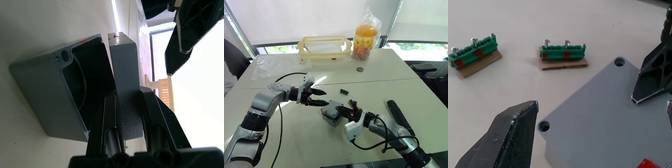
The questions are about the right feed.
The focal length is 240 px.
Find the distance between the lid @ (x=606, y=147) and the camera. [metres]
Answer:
0.135 metres
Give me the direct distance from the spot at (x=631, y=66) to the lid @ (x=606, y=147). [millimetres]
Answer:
57 millimetres
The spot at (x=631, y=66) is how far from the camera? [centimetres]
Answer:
15.5 centimetres
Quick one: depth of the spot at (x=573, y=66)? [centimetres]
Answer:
25.4 centimetres
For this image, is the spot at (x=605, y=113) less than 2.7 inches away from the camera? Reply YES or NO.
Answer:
NO
